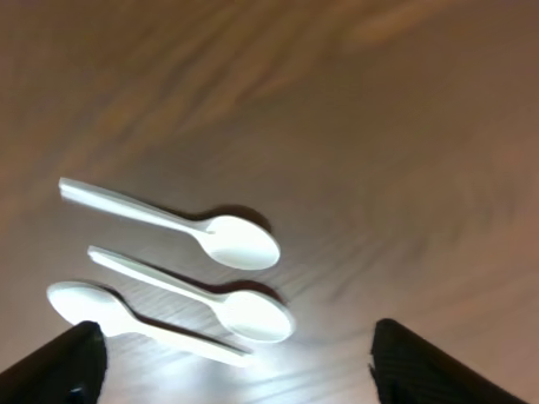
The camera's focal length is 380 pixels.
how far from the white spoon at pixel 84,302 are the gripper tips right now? 237 mm
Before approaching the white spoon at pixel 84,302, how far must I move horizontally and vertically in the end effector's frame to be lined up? left 116 mm, down 118 mm
